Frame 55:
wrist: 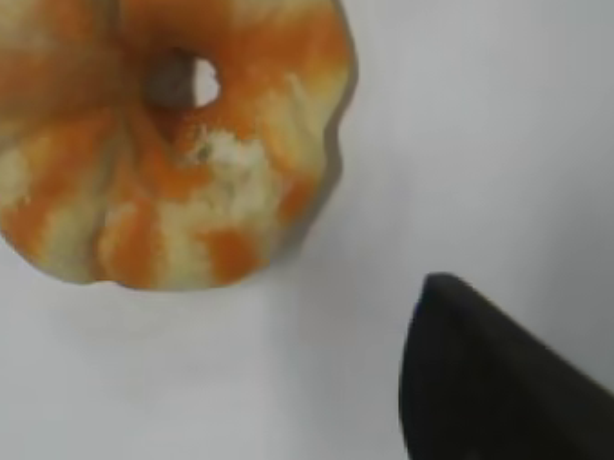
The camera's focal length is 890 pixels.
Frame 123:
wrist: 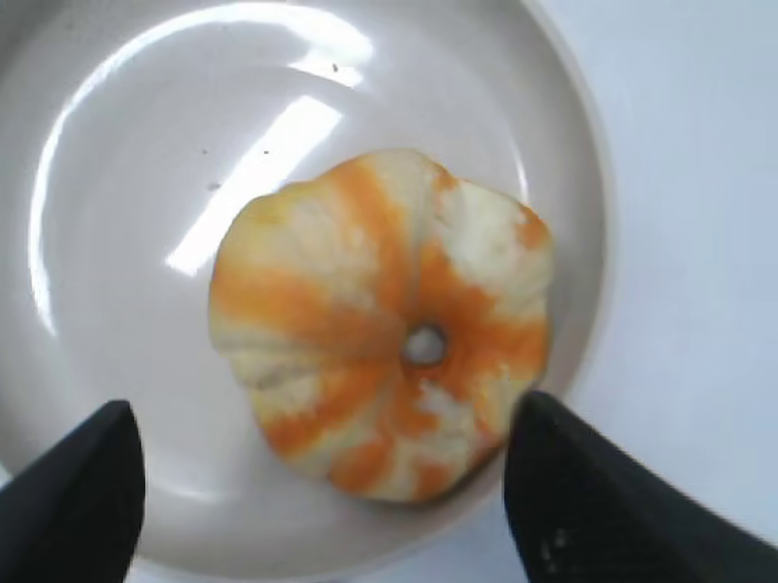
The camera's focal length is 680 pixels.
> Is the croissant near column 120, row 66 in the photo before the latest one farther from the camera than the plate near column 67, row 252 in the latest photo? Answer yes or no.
no
